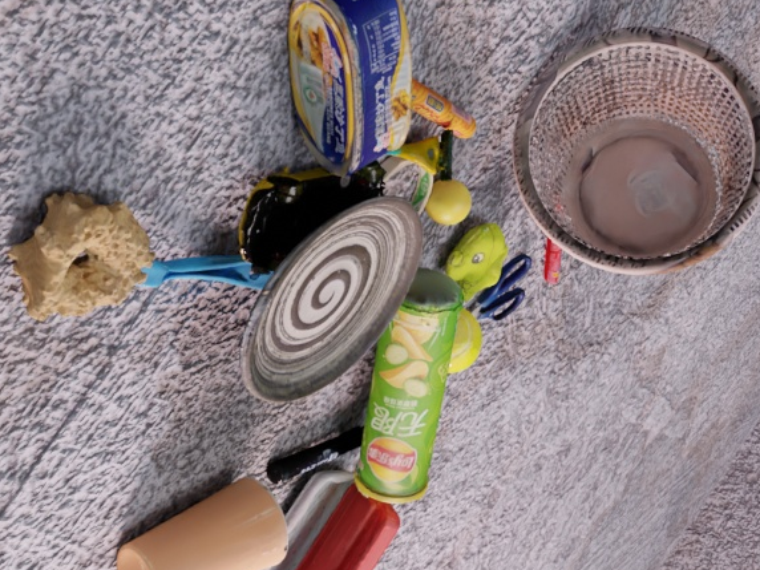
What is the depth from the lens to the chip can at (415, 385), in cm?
110.6
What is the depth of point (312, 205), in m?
0.867
